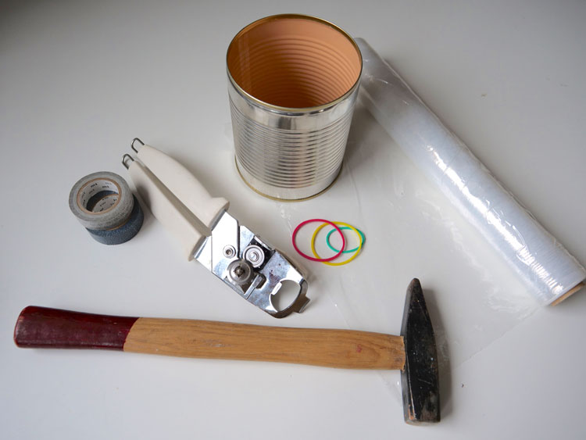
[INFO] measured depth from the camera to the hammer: 0.52 m.
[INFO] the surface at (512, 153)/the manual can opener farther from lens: The surface at (512, 153).
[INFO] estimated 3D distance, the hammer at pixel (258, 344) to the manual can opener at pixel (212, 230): 0.10 m.
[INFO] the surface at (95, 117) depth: 0.65 m.
